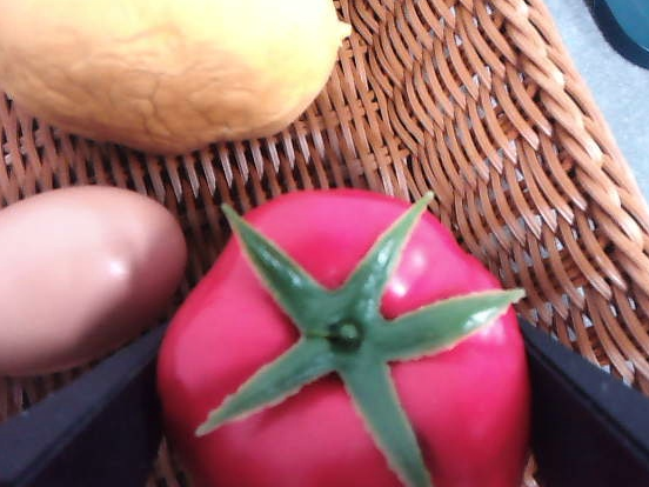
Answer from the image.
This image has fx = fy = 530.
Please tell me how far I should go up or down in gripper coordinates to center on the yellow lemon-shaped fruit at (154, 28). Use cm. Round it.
7 up
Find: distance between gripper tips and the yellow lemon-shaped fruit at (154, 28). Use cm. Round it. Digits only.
8
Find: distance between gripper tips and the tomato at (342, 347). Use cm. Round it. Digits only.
4
